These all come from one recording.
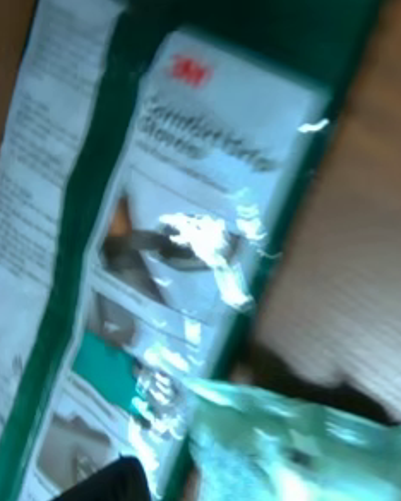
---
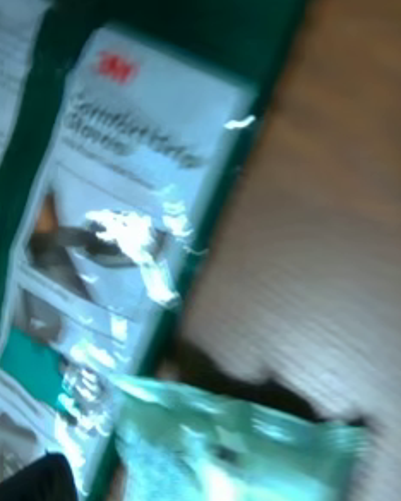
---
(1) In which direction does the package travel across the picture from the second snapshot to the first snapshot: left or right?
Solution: right
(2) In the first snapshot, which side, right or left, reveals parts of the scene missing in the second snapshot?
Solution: left
